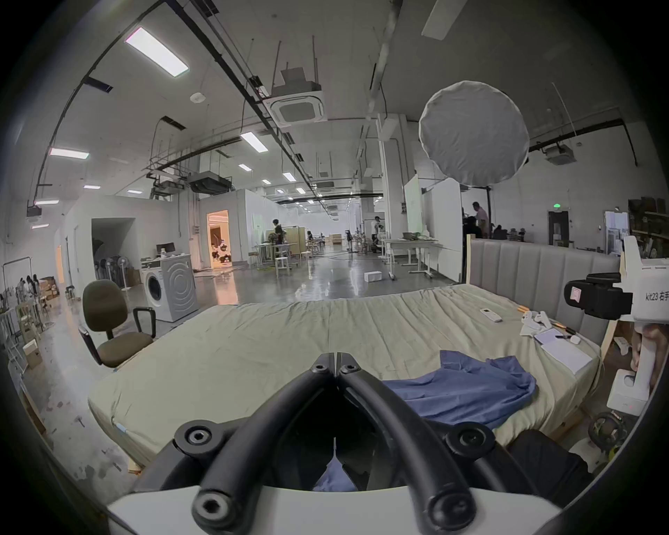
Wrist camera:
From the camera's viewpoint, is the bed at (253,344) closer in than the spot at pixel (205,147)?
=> yes
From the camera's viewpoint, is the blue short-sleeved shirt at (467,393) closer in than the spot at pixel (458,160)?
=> yes
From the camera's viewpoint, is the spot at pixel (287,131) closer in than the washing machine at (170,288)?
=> no
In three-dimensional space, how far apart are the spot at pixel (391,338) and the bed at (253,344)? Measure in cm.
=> about 57.6 cm
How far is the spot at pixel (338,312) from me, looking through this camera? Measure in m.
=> about 1.075 m
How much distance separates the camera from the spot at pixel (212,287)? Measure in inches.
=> about 159.0 in
